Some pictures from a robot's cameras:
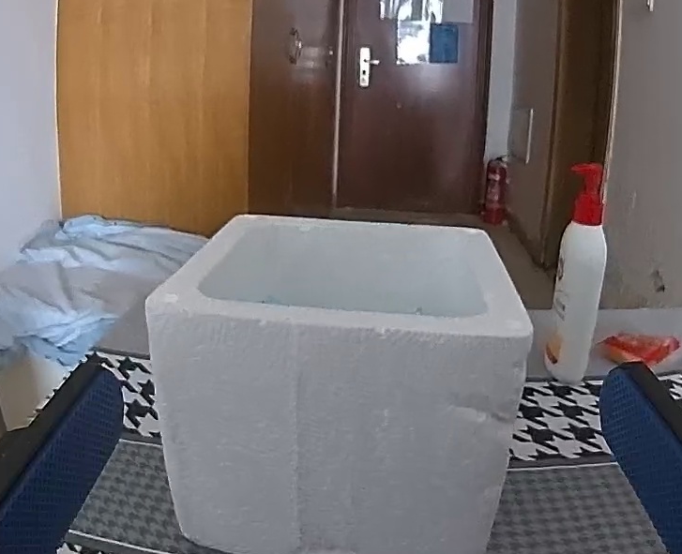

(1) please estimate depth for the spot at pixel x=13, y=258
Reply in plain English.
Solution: It's about 1.349 m away.
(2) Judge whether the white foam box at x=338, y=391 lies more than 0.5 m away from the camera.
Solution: no
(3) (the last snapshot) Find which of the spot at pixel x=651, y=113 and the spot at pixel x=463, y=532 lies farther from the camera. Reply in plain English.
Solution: The spot at pixel x=651, y=113 is the more distant one.
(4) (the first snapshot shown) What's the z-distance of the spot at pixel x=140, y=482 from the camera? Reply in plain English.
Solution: Looks like 0.367 m.
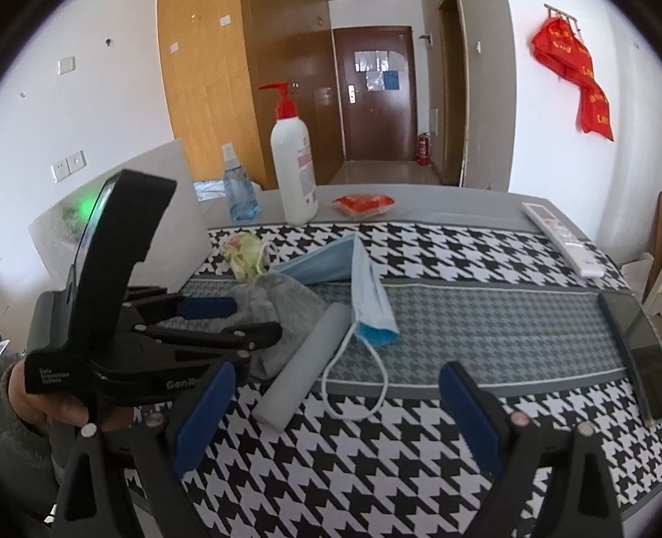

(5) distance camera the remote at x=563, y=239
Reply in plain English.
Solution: Roughly 0.249 m.
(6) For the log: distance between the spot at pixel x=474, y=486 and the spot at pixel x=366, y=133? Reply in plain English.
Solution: I get 3.871 m.
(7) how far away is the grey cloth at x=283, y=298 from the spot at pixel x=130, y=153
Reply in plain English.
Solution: It comes to 1.438 m.
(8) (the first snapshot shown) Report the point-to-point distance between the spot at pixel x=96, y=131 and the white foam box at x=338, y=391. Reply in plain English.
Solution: About 1.483 m, straight-line.
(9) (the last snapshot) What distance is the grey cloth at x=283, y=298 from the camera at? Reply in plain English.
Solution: Estimated at 0.214 m.
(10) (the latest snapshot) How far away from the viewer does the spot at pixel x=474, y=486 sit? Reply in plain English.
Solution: The camera is 0.095 m from the spot at pixel x=474, y=486.
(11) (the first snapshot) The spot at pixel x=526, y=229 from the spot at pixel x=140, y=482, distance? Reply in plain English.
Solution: I'd say 3.218 m.
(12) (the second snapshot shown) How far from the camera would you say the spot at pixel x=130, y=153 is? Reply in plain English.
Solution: Roughly 1.013 m from the viewpoint.
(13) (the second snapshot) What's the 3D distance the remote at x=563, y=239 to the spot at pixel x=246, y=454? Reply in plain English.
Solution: ~0.404 m
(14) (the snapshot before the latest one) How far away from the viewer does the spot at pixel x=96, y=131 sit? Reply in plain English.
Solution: Approximately 1.490 m.
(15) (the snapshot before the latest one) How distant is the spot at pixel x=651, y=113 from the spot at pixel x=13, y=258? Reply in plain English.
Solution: Estimated: 1.994 m.
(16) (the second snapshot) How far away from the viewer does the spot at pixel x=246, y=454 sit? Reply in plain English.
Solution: Roughly 0.129 m.
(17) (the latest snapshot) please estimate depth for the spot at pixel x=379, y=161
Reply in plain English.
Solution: Looks like 3.561 m.
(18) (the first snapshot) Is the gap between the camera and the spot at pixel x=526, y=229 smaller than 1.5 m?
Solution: no
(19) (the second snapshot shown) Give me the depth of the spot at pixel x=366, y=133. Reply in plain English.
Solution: That's 3.378 m.
